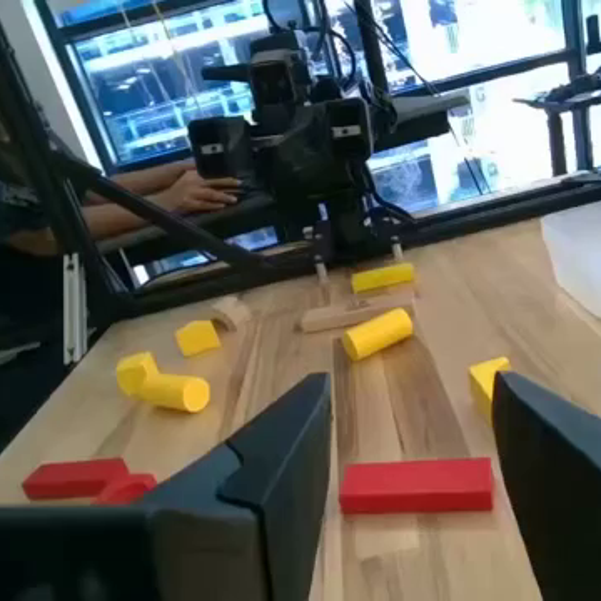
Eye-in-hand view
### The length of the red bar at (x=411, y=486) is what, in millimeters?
about 89 mm

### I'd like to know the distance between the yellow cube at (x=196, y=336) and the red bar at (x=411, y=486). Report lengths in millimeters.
about 351 mm

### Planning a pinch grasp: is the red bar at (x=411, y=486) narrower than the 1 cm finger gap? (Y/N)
N

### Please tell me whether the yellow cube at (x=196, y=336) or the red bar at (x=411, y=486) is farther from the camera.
the yellow cube

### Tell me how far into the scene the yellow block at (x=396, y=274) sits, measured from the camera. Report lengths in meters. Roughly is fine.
about 0.64 m

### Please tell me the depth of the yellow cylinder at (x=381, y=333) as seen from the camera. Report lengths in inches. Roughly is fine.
about 19 in

